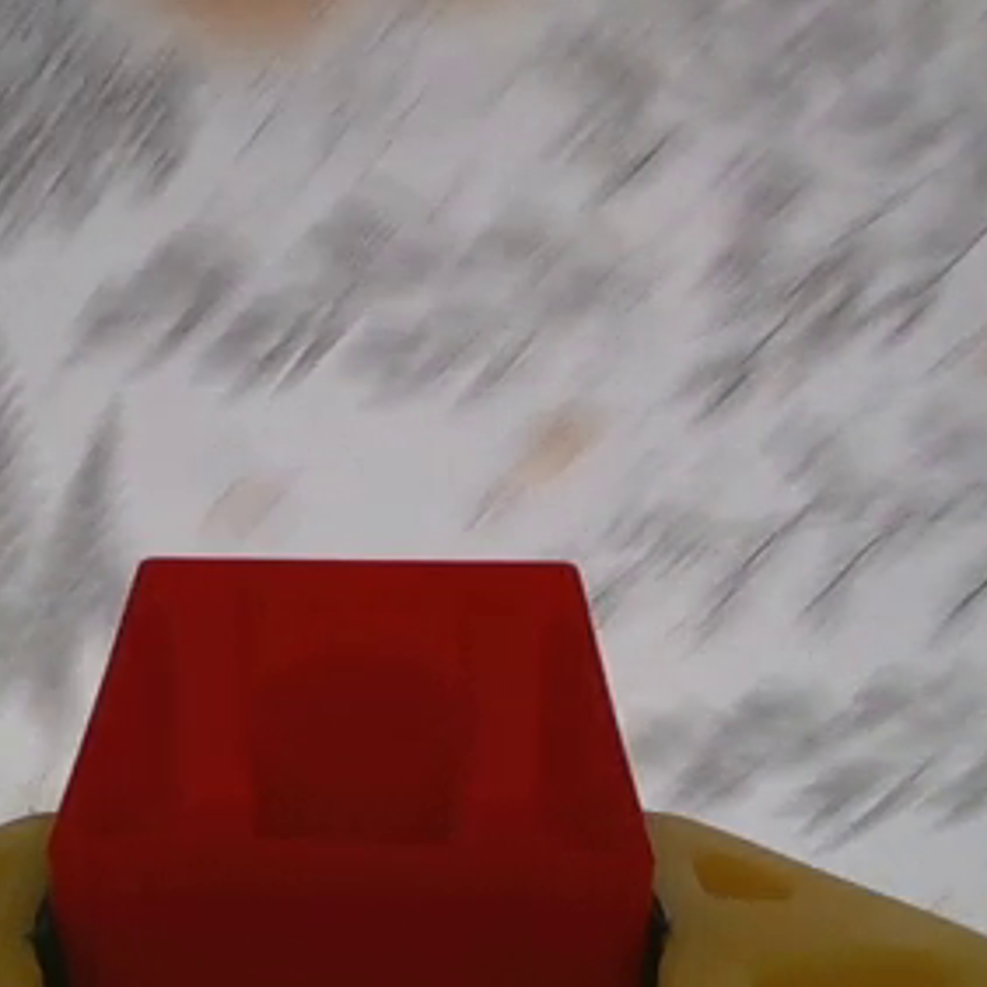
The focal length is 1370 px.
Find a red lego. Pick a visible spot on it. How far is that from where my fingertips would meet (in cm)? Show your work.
Where the fingertips would meet: at (346, 893), depth ≈ 9.4 cm
Red lego: at (351, 848), depth ≈ 7.1 cm
Forward = object depth - fingertip depth = 7.1 - 9.4 = -2.3 cm
Right of the fingertips ≈ 0.0 cm
Down from the fingertips ≈ -1.0 cm
Straight-line distance = sqrt(forward^2 + right^2 + down^2) = sqrt((-2.3)^2 + 0.0^2 + (-1.0)^2) = 2.5 cm
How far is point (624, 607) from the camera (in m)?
0.271
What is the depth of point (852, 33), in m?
0.264
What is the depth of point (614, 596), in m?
0.270
